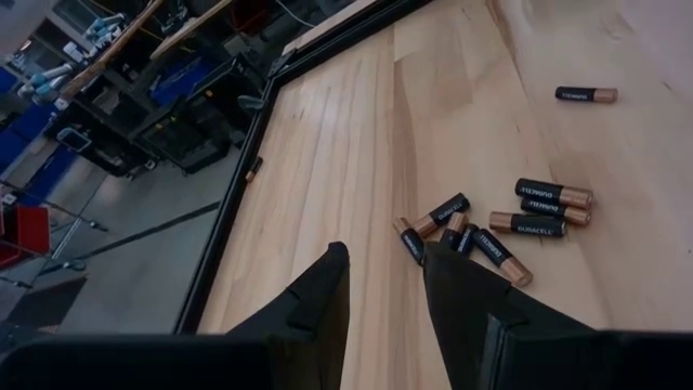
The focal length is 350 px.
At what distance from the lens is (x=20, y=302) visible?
3551 mm

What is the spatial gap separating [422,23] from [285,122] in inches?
10.24

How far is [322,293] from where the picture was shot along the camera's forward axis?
72 mm

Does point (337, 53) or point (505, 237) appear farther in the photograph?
point (337, 53)

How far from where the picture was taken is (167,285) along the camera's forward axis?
218.7 cm

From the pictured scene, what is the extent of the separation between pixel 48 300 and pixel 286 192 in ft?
12.891

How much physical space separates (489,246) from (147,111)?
3.530 metres

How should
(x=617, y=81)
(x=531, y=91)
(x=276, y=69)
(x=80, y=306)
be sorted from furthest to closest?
(x=80, y=306) → (x=276, y=69) → (x=531, y=91) → (x=617, y=81)

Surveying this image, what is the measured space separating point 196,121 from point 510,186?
2.758 m

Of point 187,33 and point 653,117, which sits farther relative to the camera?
point 187,33

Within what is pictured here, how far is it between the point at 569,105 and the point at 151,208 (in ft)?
11.117

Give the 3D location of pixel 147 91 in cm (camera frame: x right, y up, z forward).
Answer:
(-181.7, 96.2, 314.1)

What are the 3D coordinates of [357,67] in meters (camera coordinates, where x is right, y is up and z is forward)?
(0.014, 0.203, 0.545)

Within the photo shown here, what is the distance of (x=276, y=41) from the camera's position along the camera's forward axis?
3455mm

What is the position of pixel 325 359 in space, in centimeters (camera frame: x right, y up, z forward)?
(-0.5, -3.1, 6.7)

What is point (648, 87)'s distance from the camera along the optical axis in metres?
0.263

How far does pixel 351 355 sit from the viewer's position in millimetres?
275

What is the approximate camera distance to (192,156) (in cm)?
288.0

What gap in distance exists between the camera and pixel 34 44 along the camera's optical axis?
3938mm

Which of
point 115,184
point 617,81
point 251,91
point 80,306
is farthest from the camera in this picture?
point 115,184

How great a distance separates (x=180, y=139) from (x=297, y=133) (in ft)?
8.491

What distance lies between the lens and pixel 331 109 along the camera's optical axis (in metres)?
0.516

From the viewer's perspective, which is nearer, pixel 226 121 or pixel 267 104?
pixel 267 104
